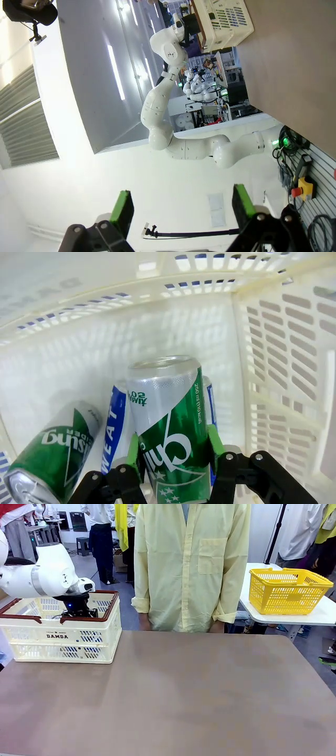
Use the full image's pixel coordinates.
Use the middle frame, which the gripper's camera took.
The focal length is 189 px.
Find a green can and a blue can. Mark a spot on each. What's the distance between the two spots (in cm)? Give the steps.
Green can: pixel (170, 420), depth ≈ 10.9 cm
Blue can: pixel (116, 426), depth ≈ 17.7 cm
Difference in the image plane ≈ 5.6 cm
Depth difference = 17.7 - 10.9 = 6.8 cm
Distance = sqrt(difference in the image plane^2 + depth difference^2) = sqrt(5.6^2 + 6.8^2) = 8.8 cm
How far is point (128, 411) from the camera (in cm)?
17.3
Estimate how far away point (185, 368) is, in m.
0.11
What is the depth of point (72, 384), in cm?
20.3
